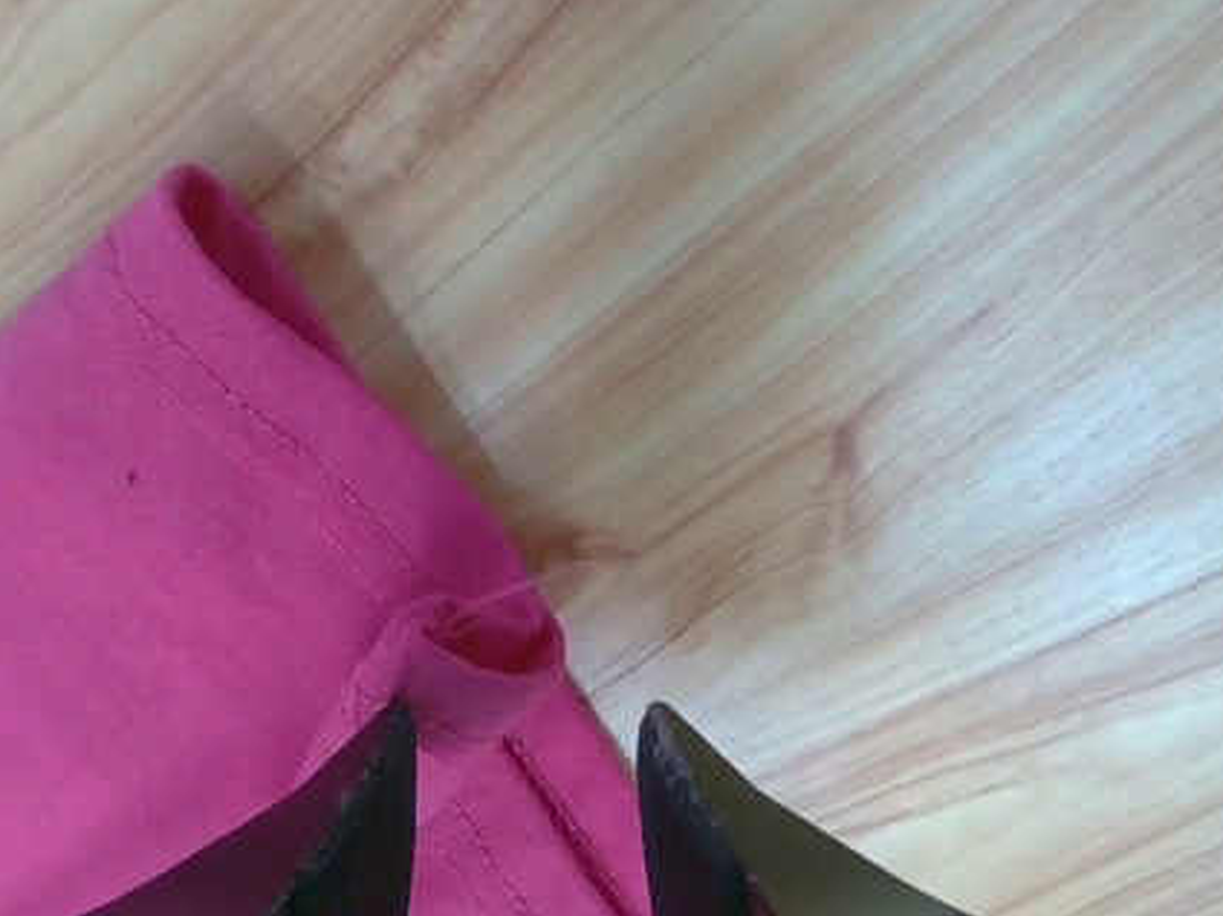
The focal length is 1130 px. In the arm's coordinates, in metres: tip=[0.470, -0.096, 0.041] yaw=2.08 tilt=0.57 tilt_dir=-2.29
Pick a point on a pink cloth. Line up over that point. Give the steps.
Pink cloth: pixel (148, 553)
Spot straight below the gripper: (542, 714)
Offset right in the picture ≈ -0.061 m
Offset up in the picture ≈ 0.018 m
Picture right, in the arm's axes = (cos(yaw), sin(yaw)) = (cos(2.08), sin(2.08)) = (-0.487, 0.873)
Picture up, in the arm's axes = (-sin(yaw), cos(yaw)) = (-0.873, -0.487)
Move = offset right · picture right + offset up · picture up = -0.061 · (-0.487, 0.873) + 0.018 · (-0.873, -0.487) = (0.014, -0.062) m
New position = tip + move = (0.470, -0.096) + (0.014, -0.062) = (0.484, -0.158) m
Distance to move = √(0.014² + (-0.062)²) = 0.064 m
Lined up before the move (within 0.02 m)? 0.064 ≥ 0.02, so no
